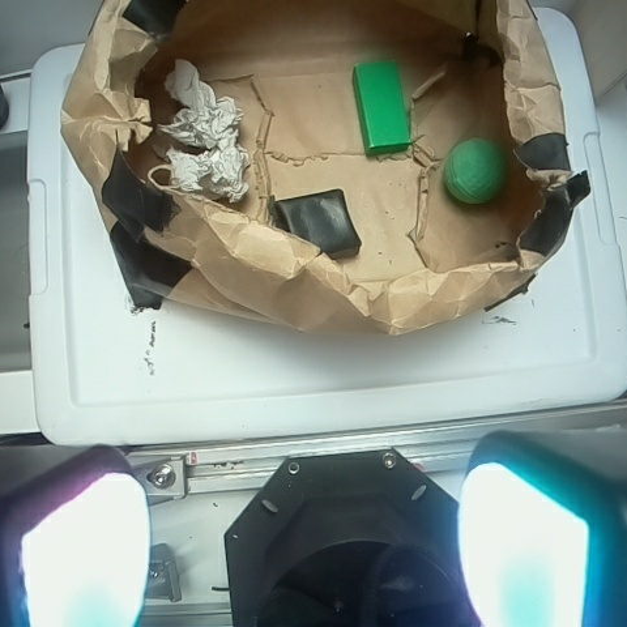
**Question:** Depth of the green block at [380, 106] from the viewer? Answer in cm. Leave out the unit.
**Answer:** 28.6

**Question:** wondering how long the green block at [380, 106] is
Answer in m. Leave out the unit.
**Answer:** 0.065

